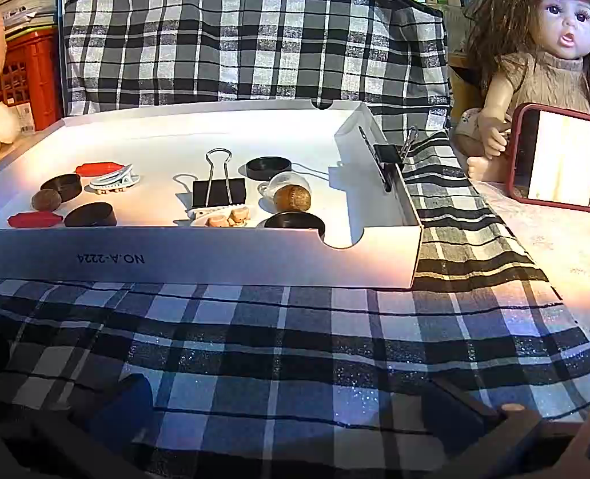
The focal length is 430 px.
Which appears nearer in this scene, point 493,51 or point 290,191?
point 290,191

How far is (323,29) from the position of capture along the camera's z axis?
38.2 cm

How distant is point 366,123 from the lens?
0.352m

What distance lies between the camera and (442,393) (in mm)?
104

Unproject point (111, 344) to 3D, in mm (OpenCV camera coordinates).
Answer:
(-79, 44, 168)

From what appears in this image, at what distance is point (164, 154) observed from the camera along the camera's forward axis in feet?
1.165

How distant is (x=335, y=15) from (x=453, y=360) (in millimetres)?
347

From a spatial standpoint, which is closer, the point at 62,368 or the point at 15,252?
the point at 62,368

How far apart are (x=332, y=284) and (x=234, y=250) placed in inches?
1.92

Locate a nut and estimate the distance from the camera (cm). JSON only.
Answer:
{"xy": [293, 198], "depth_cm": 25.0}

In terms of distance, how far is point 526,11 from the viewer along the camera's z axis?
0.298 meters

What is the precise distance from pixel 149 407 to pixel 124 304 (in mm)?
85

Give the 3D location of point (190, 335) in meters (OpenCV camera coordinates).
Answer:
(-0.045, 0.040, 0.175)

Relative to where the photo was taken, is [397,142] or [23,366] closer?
[23,366]

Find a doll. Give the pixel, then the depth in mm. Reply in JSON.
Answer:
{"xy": [552, 42], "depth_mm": 300}

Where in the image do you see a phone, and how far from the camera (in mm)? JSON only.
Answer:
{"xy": [586, 162], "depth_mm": 287}

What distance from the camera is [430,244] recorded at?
237mm

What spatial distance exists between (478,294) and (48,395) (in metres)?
0.203

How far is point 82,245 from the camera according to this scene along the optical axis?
196 mm

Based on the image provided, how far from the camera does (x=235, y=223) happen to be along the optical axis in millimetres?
238

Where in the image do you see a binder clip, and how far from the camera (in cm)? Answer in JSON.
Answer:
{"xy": [219, 191], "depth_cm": 26.7}
